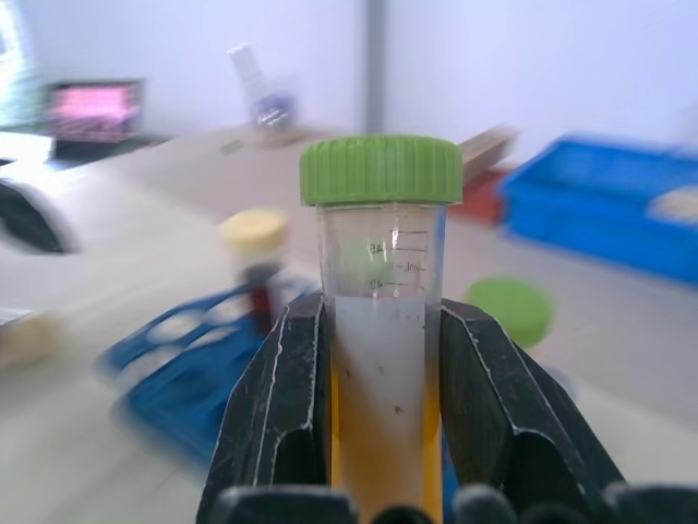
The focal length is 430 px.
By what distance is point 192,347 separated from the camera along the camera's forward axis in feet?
0.86

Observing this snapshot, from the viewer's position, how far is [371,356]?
0.267 feet

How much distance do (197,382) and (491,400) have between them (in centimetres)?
21.0

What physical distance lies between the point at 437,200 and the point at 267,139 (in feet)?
2.40

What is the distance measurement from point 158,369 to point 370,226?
0.21m

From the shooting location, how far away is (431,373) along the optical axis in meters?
0.09

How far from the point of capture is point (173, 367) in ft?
0.80

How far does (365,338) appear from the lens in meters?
0.08

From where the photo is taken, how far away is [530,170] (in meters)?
0.49

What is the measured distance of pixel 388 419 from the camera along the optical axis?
0.273 feet

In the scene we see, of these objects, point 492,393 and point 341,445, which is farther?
point 341,445

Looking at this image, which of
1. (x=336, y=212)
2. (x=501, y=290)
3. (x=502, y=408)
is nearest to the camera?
(x=502, y=408)

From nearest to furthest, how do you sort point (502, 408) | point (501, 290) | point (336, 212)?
point (502, 408) < point (336, 212) < point (501, 290)

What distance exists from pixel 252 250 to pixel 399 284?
16.4cm

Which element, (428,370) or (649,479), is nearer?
(428,370)

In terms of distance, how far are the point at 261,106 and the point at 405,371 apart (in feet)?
2.41

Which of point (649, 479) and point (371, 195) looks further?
point (649, 479)

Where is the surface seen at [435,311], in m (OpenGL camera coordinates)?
(0.018, -0.010, -0.085)

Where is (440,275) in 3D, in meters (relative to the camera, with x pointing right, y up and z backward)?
(0.019, -0.003, -0.086)

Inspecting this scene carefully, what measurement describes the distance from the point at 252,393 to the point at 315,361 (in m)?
0.01

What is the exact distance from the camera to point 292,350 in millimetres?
70

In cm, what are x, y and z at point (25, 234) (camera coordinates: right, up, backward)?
(-14.5, 1.3, -19.2)

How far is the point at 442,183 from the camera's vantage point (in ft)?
0.26
